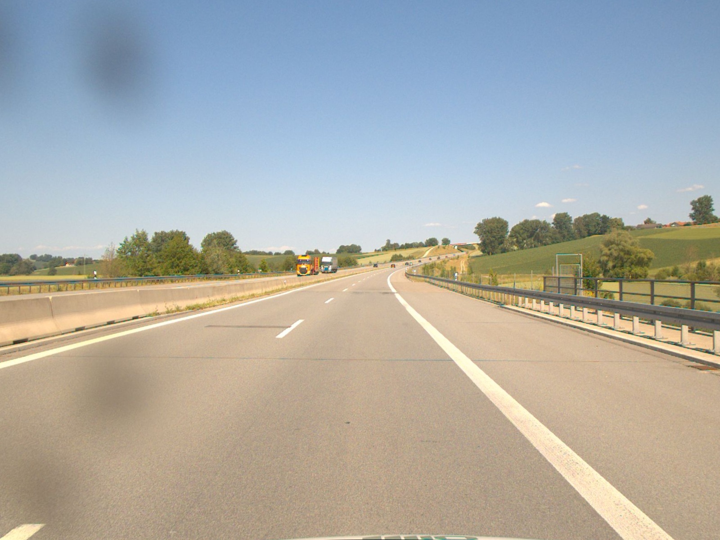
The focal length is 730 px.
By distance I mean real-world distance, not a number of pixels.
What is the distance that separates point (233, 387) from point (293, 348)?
4.78 metres

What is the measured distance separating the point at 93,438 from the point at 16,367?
5395 millimetres

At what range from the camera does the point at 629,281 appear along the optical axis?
20.7 meters

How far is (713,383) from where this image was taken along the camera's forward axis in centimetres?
992

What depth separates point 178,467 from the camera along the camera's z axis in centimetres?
568

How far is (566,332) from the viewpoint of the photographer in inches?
719

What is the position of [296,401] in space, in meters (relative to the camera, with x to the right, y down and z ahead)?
(-0.74, 1.47, 8.57)

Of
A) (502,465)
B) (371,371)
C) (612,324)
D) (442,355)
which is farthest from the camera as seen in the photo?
(612,324)

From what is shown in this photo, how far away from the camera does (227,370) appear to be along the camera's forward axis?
36.1ft

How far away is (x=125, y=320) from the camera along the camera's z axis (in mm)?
20107

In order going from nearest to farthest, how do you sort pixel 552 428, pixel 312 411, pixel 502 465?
pixel 502 465 → pixel 552 428 → pixel 312 411

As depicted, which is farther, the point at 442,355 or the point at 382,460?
the point at 442,355

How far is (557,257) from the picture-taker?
30.3 metres

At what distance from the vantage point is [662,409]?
26.6ft

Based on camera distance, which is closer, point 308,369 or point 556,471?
point 556,471

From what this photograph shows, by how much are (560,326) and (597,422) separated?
12825mm

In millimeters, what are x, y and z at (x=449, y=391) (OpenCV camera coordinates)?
(1139, 1479, 9253)

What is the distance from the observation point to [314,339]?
1617 cm

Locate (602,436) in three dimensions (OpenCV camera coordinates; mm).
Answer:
(2264, 1484, 6739)

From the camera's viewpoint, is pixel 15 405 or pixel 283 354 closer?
pixel 15 405

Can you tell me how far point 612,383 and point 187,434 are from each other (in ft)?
19.6

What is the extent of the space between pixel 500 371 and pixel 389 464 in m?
5.60

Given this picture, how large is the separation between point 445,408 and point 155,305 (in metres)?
17.0
